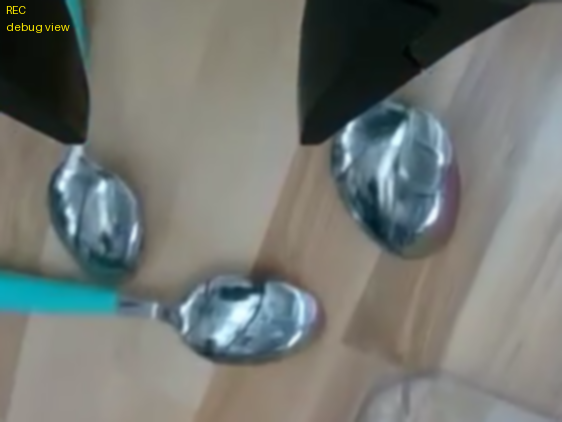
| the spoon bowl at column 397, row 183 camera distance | 21.3 cm. |
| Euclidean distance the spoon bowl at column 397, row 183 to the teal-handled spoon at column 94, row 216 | 11.7 cm. |
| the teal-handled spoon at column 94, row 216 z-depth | 23.4 cm. |
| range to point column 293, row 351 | 23.8 cm. |
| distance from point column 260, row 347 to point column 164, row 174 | 7.8 cm. |
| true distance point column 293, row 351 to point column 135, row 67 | 12.6 cm. |
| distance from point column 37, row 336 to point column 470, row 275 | 18.6 cm. |
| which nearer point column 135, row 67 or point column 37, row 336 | Point column 135, row 67. |
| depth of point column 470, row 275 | 22.2 cm. |
